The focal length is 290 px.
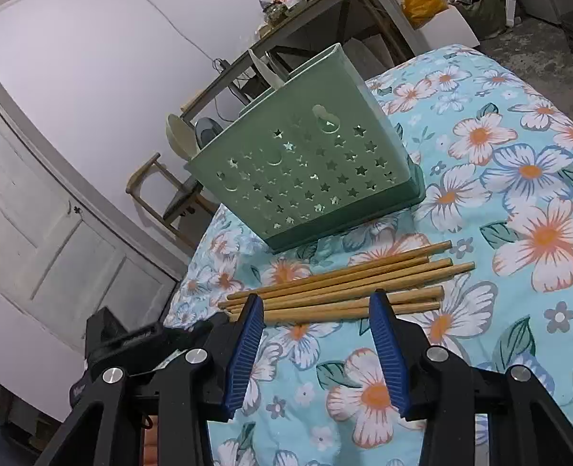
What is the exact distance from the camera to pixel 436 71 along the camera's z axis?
318 millimetres

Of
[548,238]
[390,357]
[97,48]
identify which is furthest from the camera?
[97,48]

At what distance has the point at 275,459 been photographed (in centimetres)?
15.8

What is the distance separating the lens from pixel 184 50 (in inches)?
85.98

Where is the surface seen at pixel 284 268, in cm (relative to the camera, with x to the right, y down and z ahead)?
(-0.2, 3.5, 28.5)

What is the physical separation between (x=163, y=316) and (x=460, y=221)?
6.453 feet

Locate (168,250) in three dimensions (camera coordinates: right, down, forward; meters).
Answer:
(-0.748, 0.114, 1.756)

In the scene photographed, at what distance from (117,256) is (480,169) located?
6.570ft

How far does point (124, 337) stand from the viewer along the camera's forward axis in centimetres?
22.0

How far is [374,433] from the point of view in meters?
0.131

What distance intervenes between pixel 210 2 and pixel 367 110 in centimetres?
265.0

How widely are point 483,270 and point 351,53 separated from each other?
1.569 metres

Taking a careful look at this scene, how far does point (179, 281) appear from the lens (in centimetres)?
198.7

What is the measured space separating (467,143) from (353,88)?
120 millimetres

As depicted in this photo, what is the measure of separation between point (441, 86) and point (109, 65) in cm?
227.6

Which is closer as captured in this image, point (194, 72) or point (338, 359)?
point (338, 359)

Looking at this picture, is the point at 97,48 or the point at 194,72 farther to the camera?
the point at 194,72

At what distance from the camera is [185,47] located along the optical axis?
219.3 centimetres

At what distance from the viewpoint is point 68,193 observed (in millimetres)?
1521

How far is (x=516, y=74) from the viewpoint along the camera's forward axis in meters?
0.900

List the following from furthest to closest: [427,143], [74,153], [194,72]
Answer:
1. [194,72]
2. [74,153]
3. [427,143]

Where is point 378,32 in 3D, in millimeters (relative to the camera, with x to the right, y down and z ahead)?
(509, -1174, 1360)

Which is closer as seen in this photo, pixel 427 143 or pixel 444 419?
pixel 444 419
